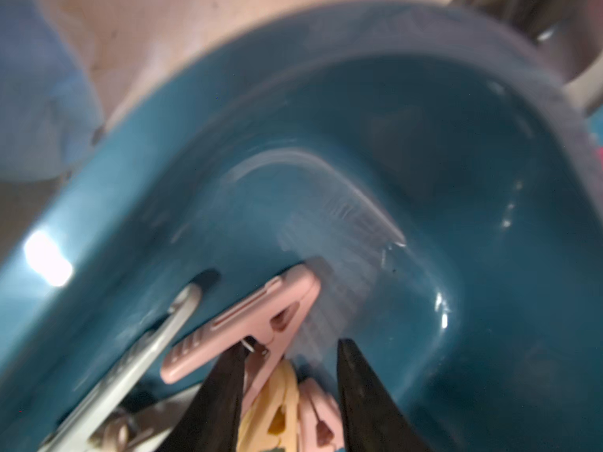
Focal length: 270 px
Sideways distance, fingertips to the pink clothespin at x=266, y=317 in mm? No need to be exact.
7 mm to the left

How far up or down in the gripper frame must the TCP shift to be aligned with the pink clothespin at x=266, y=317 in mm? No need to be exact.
18 mm up

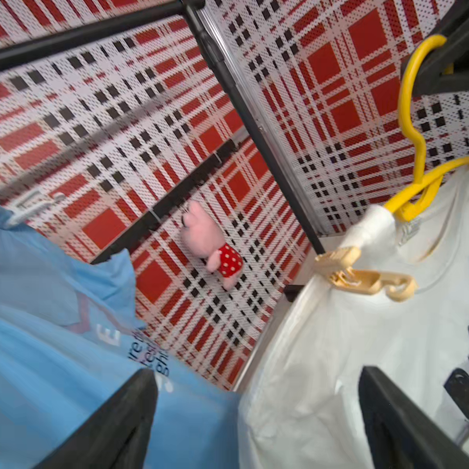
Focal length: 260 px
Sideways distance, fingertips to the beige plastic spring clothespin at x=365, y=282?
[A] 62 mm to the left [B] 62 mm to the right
B

